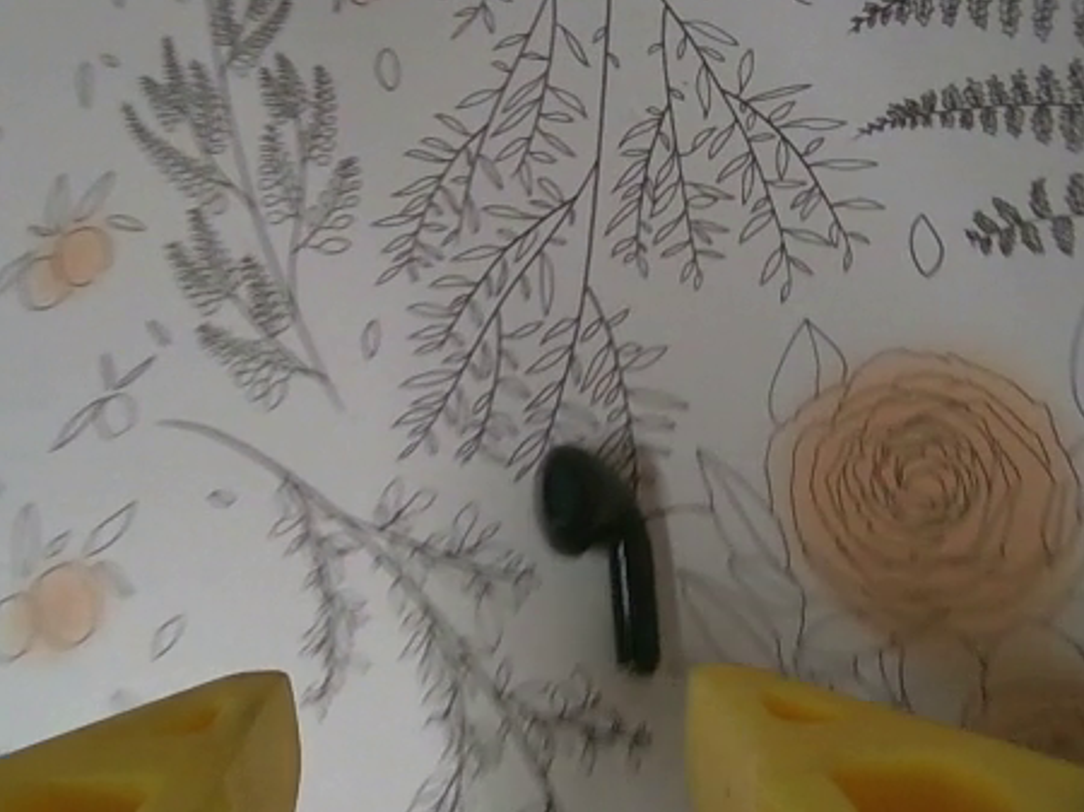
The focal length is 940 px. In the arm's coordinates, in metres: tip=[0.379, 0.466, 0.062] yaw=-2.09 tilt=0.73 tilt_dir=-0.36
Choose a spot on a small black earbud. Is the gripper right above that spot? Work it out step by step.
Small black earbud: at (586, 509)
Going straight down, the gripper lands at: (529, 686)
Error right in the image ≈ 0.009 m
Error up in the image ≈ 0.024 m
Image right, in the arm's axes = (cos(yaw), sin(yaw)) = (cos(-2.09), sin(-2.09)) = (-0.496, -0.868)
Image up, in the arm's axes = (-sin(yaw), cos(yaw)) = (0.868, -0.496)
Move = error right × image right + error up × image up = 0.009 × (-0.496, -0.868) + 0.024 × (0.868, -0.496) = (0.016, -0.020) m
New position = tip + move = (0.379, 0.466) + (0.016, -0.020) = (0.395, 0.446) m
Distance to move = √(0.016² + (-0.020)²) = 0.026 m
Lined up (within 0.02 m)? 0.026 ≥ 0.02, so no
